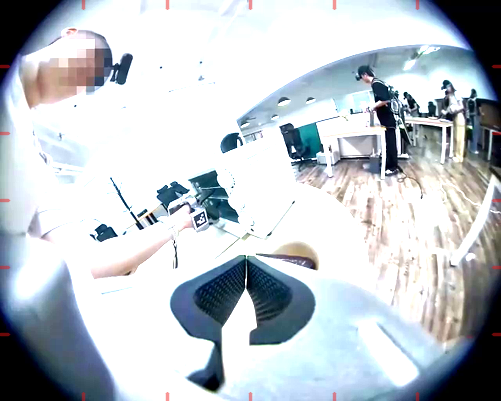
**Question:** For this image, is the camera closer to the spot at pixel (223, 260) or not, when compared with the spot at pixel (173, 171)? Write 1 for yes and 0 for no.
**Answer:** 1

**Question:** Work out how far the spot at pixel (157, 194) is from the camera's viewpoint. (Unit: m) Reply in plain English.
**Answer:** Depth: 2.95 meters.

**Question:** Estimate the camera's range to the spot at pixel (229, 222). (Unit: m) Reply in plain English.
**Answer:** That's 0.48 meters.

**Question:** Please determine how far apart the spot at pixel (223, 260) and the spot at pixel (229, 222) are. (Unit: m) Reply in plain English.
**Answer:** It comes to 0.40 meters.

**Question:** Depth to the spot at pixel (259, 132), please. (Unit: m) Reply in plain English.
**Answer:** It's roughly 4.58 meters from the lens.

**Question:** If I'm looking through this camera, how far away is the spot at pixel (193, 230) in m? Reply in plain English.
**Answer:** Its depth is about 0.60 meters.

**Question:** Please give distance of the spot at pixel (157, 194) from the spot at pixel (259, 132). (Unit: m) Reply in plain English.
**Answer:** My estimate is 4.44 meters.

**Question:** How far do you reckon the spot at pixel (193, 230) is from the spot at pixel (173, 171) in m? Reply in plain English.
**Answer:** About 3.35 meters, straight-line.

